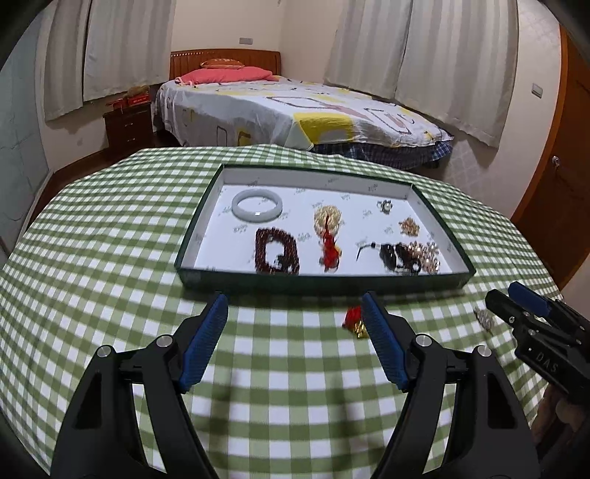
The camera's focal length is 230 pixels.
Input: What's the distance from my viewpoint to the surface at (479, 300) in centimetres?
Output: 22.2 cm
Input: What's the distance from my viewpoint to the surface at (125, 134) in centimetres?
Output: 140.9 cm
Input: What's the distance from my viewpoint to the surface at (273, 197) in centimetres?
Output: 31.7 cm
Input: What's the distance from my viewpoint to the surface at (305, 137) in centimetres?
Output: 53.3 cm
